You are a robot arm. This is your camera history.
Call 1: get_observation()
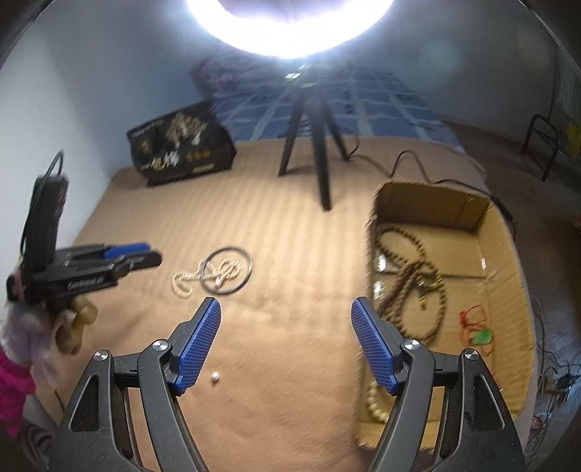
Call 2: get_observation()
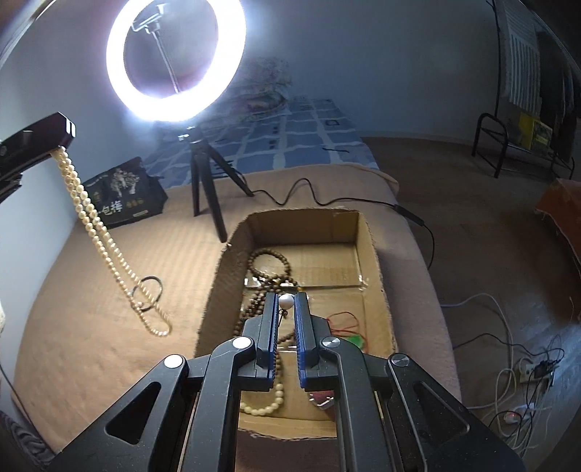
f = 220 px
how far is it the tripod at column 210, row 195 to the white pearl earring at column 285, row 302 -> 29.1 centimeters.
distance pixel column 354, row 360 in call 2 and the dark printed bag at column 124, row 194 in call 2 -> 58.5 centimeters.
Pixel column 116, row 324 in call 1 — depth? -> 25.1 centimeters.
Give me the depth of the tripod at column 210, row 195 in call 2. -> 35.7 centimeters.
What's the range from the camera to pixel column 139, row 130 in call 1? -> 36.6 centimeters.
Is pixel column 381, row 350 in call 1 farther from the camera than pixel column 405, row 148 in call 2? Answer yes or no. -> No.
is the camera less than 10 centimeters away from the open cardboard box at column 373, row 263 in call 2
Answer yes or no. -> No.
